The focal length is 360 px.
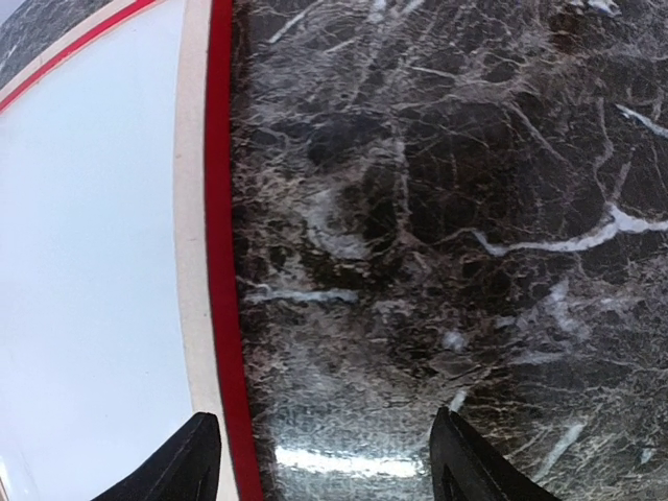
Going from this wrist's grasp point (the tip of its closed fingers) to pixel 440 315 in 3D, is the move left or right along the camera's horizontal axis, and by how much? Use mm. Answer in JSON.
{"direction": "right", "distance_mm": 41}

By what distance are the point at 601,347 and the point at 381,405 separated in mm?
89

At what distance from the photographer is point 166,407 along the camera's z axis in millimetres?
157

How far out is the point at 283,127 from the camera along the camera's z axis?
142 millimetres

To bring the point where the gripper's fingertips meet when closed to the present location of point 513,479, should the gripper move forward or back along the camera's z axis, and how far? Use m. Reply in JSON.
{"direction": "back", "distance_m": 0.037}

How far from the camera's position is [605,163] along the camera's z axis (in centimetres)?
10.5

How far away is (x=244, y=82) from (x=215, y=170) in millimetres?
46

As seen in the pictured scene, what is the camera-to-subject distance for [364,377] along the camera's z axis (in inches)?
5.12

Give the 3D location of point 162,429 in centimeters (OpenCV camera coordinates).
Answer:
(-8.5, 9.3, 15.8)

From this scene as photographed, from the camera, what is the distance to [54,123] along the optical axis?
0.20 m

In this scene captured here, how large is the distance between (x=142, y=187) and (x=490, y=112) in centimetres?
16.3

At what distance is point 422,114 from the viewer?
0.413 ft

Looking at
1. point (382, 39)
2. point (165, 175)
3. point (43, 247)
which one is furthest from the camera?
point (43, 247)

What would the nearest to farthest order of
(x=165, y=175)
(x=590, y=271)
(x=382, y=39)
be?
(x=590, y=271), (x=382, y=39), (x=165, y=175)

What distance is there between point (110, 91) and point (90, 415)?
0.20 metres

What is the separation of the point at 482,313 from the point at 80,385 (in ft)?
0.75

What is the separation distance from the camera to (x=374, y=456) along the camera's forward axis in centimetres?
12.8

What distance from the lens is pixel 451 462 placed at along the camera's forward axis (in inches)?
3.16

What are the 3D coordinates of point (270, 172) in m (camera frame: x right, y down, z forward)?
(-0.022, -0.032, 0.143)

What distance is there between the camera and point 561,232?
0.11 meters

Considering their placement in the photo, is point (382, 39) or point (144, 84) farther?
point (144, 84)

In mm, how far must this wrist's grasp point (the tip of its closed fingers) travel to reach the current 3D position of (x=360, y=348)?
43

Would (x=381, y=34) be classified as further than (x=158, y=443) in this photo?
No

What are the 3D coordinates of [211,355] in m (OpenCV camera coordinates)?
(-0.043, 0.039, 0.127)

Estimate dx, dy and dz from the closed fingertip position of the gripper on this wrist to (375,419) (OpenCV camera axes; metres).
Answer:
(0.019, 0.013, 0.035)

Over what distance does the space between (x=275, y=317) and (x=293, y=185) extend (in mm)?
53

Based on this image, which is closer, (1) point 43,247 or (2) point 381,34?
(2) point 381,34
